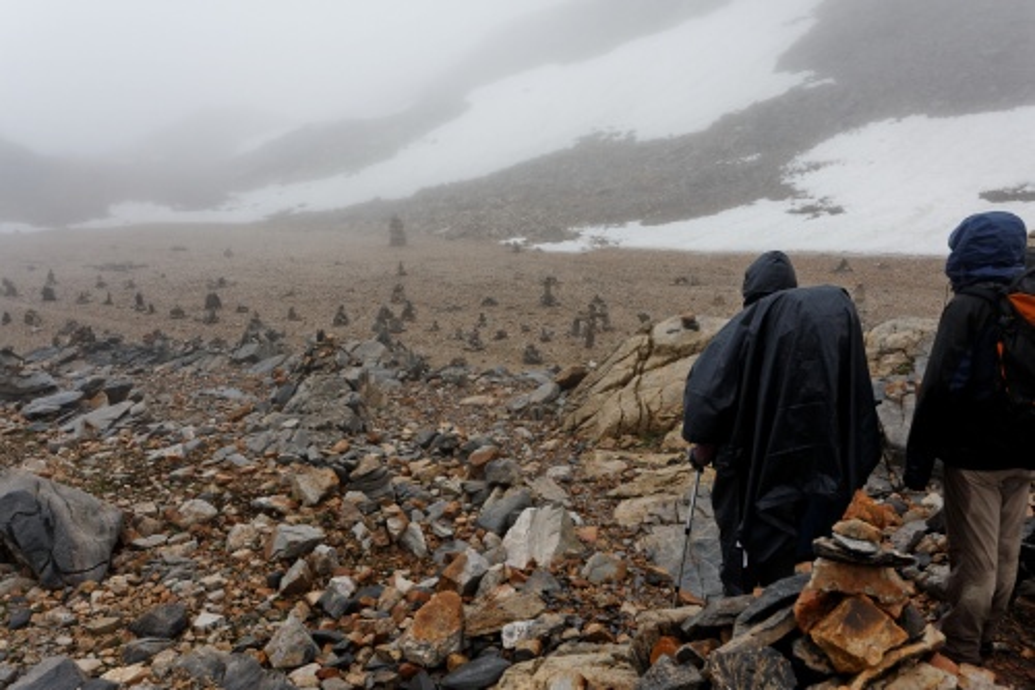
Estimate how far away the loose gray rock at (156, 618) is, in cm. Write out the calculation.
Edges: (131, 622), (188, 625)
True span ≈ 37.9 cm
Span in the image = √((188 - 131)² + (625 - 622)²) = 57 px
Focal length ≈ 680 px
Depth = focal length · true span / span in the image = 680 · 37.9 / 57 = 452.1 cm
